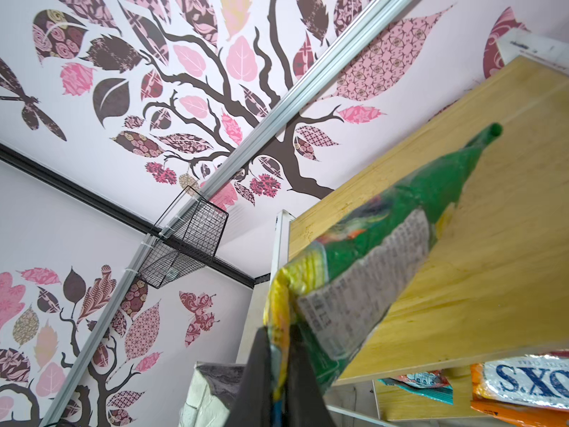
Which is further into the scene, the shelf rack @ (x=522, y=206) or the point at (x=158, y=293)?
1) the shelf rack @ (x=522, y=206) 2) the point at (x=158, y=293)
2
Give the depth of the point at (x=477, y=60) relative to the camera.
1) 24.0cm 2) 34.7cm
2
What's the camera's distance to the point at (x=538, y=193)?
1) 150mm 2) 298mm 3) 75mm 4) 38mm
1
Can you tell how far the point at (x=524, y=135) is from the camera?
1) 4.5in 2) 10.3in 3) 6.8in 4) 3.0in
3
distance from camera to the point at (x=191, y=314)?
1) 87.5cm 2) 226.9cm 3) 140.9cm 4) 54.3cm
1
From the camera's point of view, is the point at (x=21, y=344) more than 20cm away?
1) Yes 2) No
1
